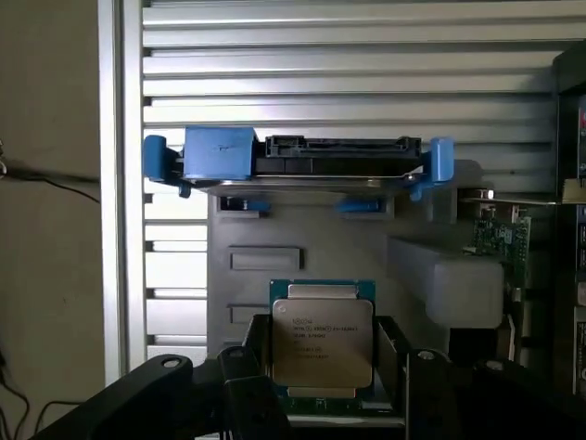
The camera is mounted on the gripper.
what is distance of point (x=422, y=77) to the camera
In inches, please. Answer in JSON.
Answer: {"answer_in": 11.5}
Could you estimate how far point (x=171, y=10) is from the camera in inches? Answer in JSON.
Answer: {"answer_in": 11.7}
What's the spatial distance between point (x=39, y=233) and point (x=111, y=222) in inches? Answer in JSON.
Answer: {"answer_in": 44.5}
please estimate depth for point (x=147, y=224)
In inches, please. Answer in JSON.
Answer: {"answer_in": 11.9}
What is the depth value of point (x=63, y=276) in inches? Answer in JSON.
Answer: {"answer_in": 47.0}
